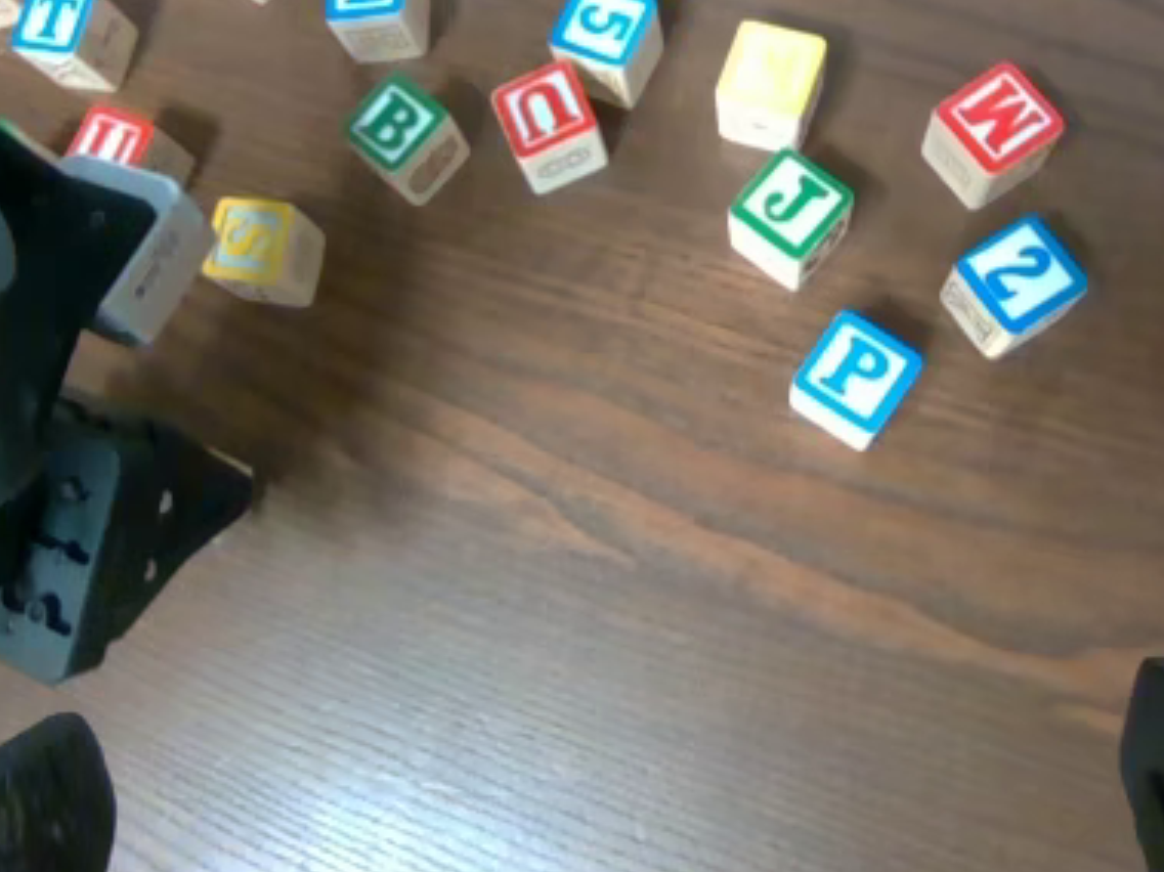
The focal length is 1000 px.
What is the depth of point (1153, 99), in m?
0.34
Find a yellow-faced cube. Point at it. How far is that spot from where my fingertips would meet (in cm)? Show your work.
Where the fingertips would meet: pixel (583, 775), depth ~ 9.5 cm
Yellow-faced cube: pixel (769, 81), depth ~ 33.3 cm
Ahead = object depth - fingertip depth = 33.3 - 9.5 = 23.8 cm
Right of the fingertips ~ 6.2 cm
Down from the fingertips ~ -14.5 cm
Straight-line distance = sqrt(ahead**2 + right**2 + down**2) = sqrt(23.8**2 + 6.2**2 + (-14.5)**2) = 28.6 cm
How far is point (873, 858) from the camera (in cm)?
30.7
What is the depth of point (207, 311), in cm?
38.6
